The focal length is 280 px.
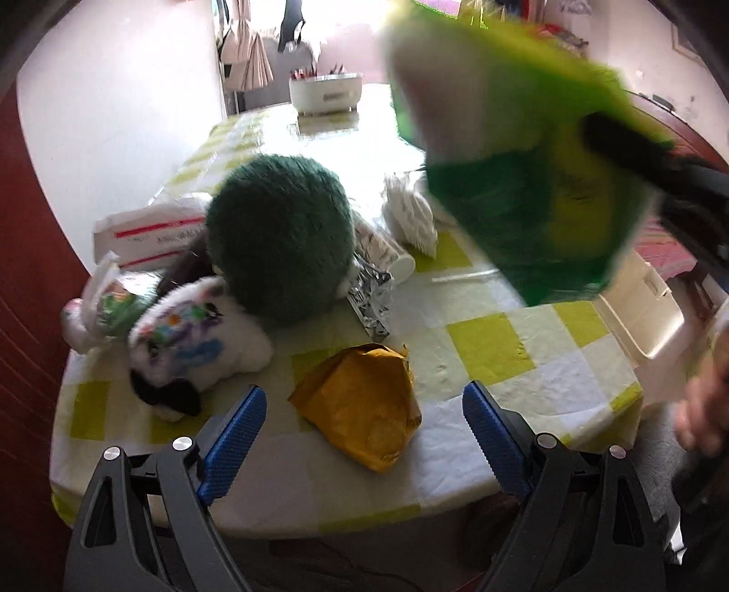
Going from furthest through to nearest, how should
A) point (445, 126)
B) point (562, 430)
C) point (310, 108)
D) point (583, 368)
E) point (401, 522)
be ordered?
point (310, 108) > point (583, 368) > point (562, 430) > point (401, 522) > point (445, 126)

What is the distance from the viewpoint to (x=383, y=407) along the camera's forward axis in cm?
14.4

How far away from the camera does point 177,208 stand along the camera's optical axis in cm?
22.2

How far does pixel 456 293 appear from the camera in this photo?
22.6 cm

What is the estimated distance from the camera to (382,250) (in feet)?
0.727

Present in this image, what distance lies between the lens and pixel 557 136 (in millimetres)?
58

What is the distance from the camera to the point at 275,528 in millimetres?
114

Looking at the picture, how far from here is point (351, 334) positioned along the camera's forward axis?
199 millimetres

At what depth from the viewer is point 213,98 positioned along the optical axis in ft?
3.336

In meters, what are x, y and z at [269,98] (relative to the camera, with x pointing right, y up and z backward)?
(-0.735, 1.637, -1.624)

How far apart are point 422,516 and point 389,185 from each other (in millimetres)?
255

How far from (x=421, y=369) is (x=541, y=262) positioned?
11.4 centimetres

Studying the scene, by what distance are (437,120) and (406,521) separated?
18.5 centimetres

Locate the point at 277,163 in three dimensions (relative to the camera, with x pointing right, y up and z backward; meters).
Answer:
(-0.051, 0.086, -0.144)

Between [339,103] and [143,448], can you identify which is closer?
[143,448]

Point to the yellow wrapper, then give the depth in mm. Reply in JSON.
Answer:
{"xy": [365, 405], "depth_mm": 144}

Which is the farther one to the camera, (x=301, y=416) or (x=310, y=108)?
(x=310, y=108)

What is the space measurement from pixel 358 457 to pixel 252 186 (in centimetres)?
15.6

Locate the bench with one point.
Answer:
(665,249)
